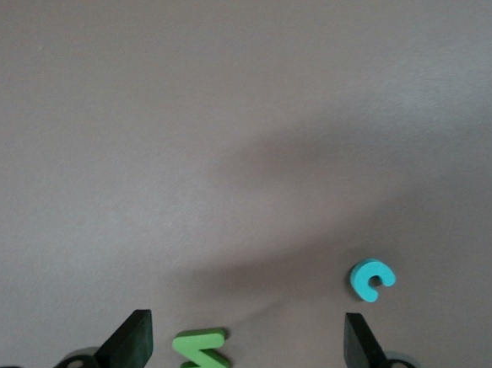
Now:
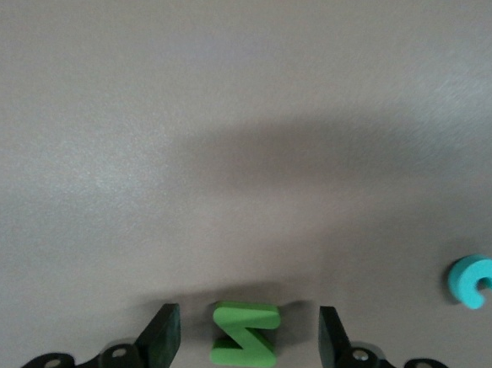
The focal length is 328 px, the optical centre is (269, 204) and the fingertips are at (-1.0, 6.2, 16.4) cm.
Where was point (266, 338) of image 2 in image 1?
[219, 355]
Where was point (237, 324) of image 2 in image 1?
[192, 348]
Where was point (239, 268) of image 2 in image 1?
[192, 296]
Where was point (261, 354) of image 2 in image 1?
out of view
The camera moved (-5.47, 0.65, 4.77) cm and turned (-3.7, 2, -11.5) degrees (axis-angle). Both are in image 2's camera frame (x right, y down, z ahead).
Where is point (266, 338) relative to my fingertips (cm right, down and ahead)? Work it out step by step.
In image 1: (219, 355)
Lens distortion: small
Corrected for the turn = (219, 355) rotated by (3.7, -2, 11.5) degrees = (182, 317)
Disparity in x = 182 − 266 = -84 px
Pixels from centre = 182 − 269 = -87 px
Depth = (focal length × move right − pixels from centre × move ahead) ÷ disparity = (328 × (-5.47) − (-87) × 4.77) ÷ (-84) = (-1794.16 − (-414.99)) ÷ (-84) = -1379.17 ÷ (-84) = 16.4 cm
Right of the camera = (x − centre x) × depth ÷ focal length = (266 − 269) × 16.4 ÷ 328 = -0.1 cm
Down from the camera = (y − centre y) × depth ÷ focal length = (338 − 204) × 16.4 ÷ 328 = 6.7 cm
From the fingertips = (right, down, depth) − fingertips = (-0.1, 6.7, 16.4) − (-1.0, 6.2, 16.4) = (0.9, 0.5, 0.0) cm
Between the fingers? yes
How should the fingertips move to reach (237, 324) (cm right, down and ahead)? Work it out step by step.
In image 1: (192, 348)
Lens distortion: small
Corrected for the turn = (192, 348) rotated by (3.7, -2, 11.5) degrees = (157, 306)
Disparity in x = 157 − 237 = -80 px
Pixels from centre = 157 − 269 = -112 px
Depth = (focal length × move right − pixels from centre × move ahead) ÷ disparity = (328 × (-5.47) − (-112) × 4.77) ÷ (-80) = (-1794.16 − (-534.24)) ÷ (-80) = -1259.92 ÷ (-80) = 15.7 cm
Right of the camera = (x − centre x) × depth ÷ focal length = (237 − 269) × 15.7 ÷ 328 = -1.5 cm
Down from the camera = (y − centre y) × depth ÷ focal length = (324 − 204) × 15.7 ÷ 328 = 5.7 cm
From the fingertips = (right, down, depth) − fingertips = (-1.5, 5.7, 15.7) − (-1.0, 6.2, 16.4) = (-0.5, -0.5, -0.7) cm
Between the fingers? yes
